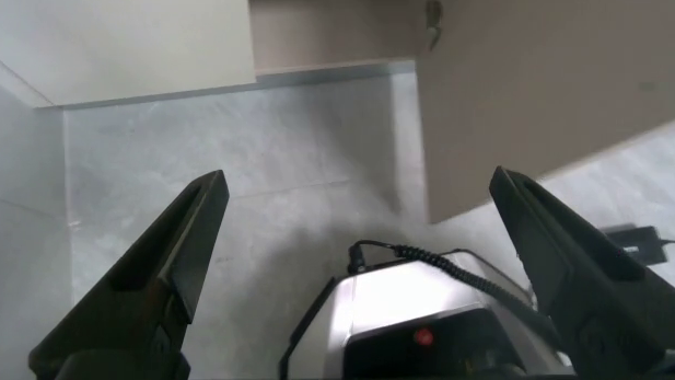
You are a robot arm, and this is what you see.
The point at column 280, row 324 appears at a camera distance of 75.7 cm.
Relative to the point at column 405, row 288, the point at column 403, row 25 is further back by 31.4 cm.
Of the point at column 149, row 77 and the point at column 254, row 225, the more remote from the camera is the point at column 254, row 225.
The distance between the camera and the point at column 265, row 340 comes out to 74.3 cm.
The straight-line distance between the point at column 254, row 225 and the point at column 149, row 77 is 36.7 cm.
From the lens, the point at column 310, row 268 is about 80.2 cm away.
